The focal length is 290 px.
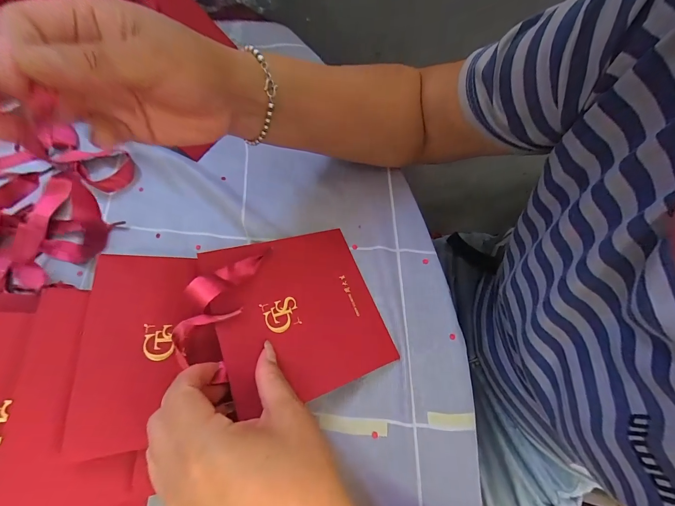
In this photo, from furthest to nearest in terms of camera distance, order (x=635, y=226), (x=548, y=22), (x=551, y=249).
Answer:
(x=551, y=249)
(x=548, y=22)
(x=635, y=226)

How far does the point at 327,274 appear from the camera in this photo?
0.916 feet

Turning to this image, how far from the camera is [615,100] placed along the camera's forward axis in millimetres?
177

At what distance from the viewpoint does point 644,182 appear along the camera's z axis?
17.6 centimetres

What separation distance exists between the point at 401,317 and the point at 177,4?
425 mm

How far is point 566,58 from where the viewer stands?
19.0 cm

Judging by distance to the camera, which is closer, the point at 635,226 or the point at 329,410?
the point at 635,226

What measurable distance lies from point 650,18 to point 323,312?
0.27 metres

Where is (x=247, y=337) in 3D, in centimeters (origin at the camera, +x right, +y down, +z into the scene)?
(-7.0, 6.6, 23.0)

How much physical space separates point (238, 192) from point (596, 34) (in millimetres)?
307

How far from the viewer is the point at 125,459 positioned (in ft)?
0.64

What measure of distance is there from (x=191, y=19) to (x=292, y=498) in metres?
0.47

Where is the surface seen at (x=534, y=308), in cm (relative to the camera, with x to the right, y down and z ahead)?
(17.7, 5.0, 26.4)

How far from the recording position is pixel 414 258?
298 mm

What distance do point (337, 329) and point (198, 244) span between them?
0.17 meters

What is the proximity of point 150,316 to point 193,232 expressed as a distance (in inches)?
4.47

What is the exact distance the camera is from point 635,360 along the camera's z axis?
19.9cm

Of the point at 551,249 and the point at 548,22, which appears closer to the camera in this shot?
the point at 548,22

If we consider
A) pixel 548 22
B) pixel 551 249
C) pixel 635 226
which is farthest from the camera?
pixel 551 249

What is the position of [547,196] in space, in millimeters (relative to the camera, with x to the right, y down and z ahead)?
(173, -47, 243)

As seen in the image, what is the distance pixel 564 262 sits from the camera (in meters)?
0.23

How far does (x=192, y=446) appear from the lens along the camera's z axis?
0.477 feet

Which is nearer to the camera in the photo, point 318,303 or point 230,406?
point 230,406
